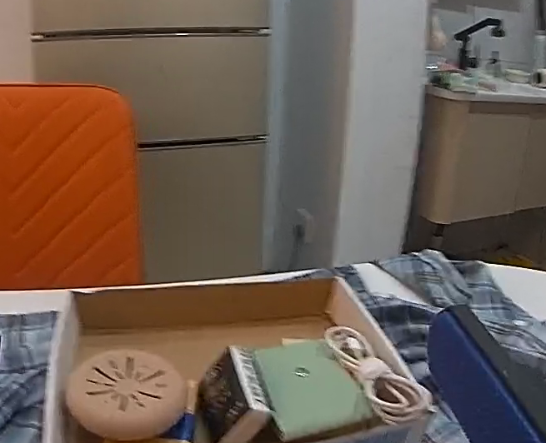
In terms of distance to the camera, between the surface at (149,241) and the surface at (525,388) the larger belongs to the surface at (149,241).
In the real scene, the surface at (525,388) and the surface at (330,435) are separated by 26.4 cm, point to point.
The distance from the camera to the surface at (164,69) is 102.7 cm.
